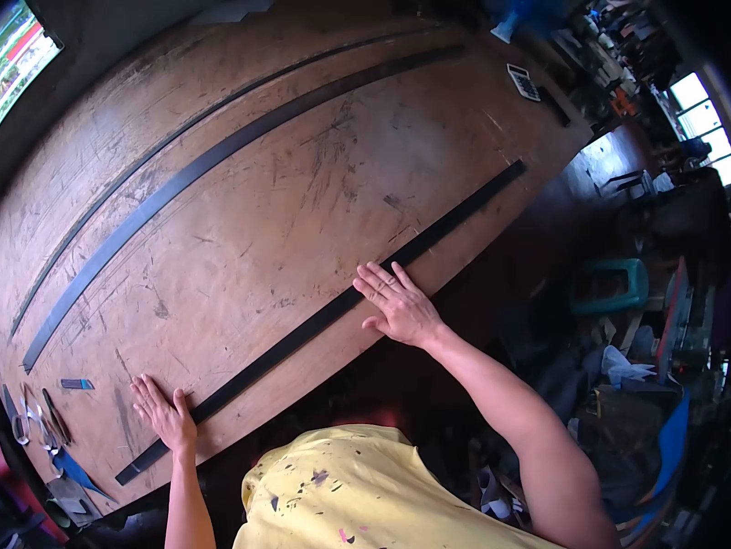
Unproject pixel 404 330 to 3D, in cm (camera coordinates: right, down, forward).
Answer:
(6.8, 9.5, 47.2)

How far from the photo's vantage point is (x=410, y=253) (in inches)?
20.83

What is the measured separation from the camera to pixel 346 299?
0.496 metres

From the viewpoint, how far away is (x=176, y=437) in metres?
0.359

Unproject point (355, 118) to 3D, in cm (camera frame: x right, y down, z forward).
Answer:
(-1.5, -34.1, 54.5)

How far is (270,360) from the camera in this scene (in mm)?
461

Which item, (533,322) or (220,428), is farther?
(533,322)

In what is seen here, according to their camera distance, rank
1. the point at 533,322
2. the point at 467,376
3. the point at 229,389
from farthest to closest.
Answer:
the point at 533,322 → the point at 229,389 → the point at 467,376

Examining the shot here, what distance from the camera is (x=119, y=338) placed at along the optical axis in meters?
0.390

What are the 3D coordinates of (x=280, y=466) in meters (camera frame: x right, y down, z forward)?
(-0.107, 0.253, 0.295)

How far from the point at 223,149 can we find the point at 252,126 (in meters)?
0.080

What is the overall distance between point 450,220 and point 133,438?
0.829 meters

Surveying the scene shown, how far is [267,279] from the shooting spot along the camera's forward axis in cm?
47.5

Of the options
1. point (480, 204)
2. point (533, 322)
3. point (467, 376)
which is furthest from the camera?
point (533, 322)

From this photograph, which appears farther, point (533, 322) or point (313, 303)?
point (533, 322)

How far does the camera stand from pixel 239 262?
1.538 ft

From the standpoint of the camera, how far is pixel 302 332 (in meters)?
0.477

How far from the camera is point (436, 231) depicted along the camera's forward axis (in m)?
0.546

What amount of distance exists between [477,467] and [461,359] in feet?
2.926

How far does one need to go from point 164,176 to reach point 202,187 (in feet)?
0.351

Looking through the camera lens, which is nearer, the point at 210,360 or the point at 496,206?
the point at 210,360

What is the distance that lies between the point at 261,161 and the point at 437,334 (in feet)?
1.513

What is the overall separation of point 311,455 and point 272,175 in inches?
18.89
